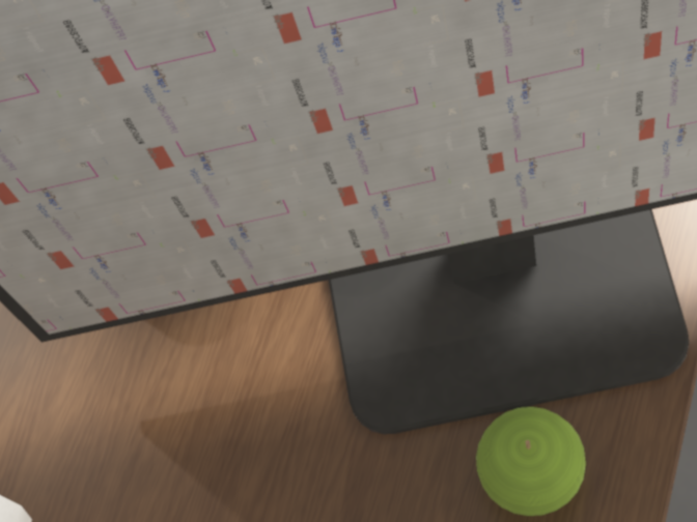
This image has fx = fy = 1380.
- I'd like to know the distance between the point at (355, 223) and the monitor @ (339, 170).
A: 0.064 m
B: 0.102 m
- A
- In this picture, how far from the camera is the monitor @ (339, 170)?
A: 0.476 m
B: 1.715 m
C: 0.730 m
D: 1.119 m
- C
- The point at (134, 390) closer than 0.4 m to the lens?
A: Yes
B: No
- B
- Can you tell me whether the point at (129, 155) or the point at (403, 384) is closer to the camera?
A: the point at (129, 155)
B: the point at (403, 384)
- A
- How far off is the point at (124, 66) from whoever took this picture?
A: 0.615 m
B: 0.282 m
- A
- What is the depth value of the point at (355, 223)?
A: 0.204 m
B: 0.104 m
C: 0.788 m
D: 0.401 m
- C
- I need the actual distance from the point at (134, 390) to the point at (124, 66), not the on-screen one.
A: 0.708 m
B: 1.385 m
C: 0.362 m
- C
